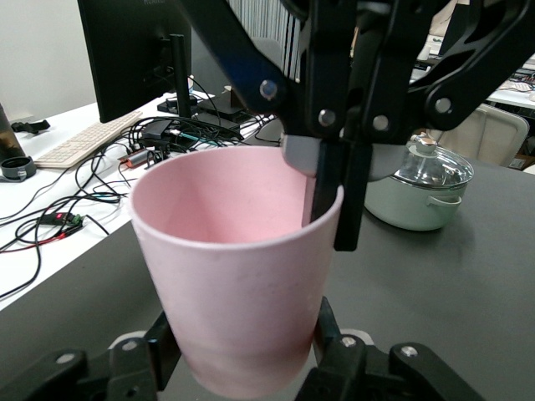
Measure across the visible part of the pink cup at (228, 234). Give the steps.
Real size ~ 9.6 cm
Endpoints: (199, 382), (246, 146)
Apparent size = sqrt((246 - 199)**2 + (382 - 146)**2) = 241 px
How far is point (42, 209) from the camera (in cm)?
76.8
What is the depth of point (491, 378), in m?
0.506
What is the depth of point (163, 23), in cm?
92.9
